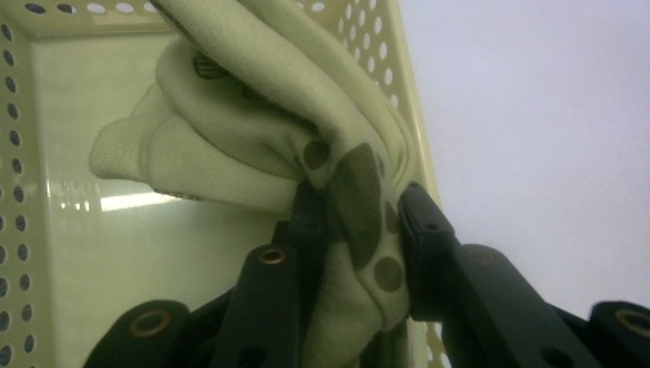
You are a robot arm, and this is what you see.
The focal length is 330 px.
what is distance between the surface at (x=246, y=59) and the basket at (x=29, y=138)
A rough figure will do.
18 cm
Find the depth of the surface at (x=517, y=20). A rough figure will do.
30 cm
